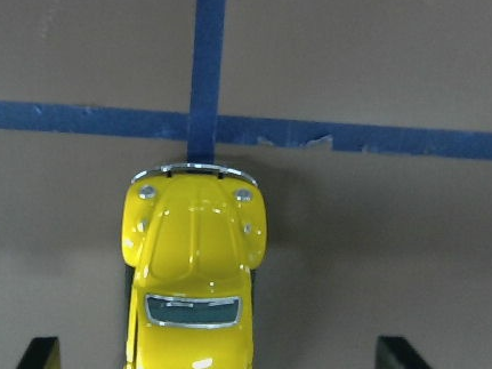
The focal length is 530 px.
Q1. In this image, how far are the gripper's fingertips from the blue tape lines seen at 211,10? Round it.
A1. 11 cm.

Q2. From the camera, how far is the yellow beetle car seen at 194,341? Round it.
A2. 16 cm.

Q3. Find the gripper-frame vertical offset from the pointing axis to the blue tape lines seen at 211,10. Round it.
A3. Up: 11 cm.

